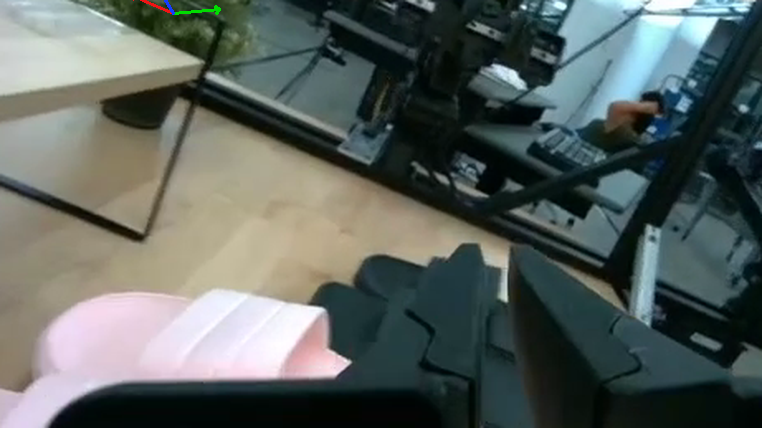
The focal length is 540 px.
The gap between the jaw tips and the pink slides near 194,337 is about 8.4 inches.
